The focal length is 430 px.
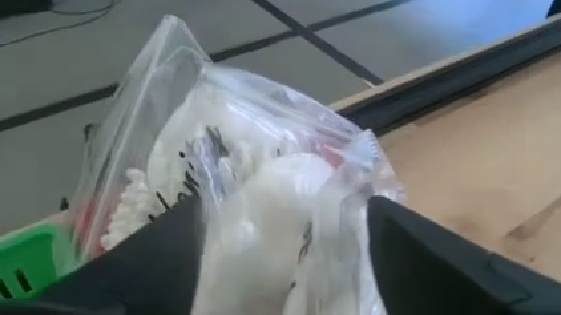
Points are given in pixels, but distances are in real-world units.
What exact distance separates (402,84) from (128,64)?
1.908 m

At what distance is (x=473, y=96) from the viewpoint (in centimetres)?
33.8

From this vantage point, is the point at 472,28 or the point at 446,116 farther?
the point at 472,28

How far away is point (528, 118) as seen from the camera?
0.320 m

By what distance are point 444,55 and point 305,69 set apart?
698 mm

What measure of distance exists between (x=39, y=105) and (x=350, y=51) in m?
1.440

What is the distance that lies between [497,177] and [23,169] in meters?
1.602

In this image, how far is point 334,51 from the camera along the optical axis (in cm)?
209.5

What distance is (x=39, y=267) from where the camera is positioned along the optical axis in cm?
16.3

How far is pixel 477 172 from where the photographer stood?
27.8 centimetres

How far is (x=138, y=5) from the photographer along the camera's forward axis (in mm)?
2441

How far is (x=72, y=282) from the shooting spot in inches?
2.40

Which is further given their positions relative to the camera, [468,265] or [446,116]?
[446,116]

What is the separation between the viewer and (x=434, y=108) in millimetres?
320

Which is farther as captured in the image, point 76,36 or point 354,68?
point 76,36

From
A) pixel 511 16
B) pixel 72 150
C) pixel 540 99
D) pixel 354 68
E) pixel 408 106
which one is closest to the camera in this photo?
pixel 408 106

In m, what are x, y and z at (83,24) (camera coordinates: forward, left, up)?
(2.276, 1.093, 0.735)

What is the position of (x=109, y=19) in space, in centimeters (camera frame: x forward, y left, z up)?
(232.2, 96.1, 77.7)

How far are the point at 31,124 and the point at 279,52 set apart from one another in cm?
114.3

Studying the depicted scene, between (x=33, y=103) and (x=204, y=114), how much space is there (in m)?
1.940

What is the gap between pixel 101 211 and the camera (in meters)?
0.130

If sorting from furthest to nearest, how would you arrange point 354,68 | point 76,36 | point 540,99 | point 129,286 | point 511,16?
point 511,16 > point 76,36 > point 354,68 > point 540,99 > point 129,286

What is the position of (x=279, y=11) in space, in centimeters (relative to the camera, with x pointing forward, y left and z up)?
(240.1, 0.6, 82.8)
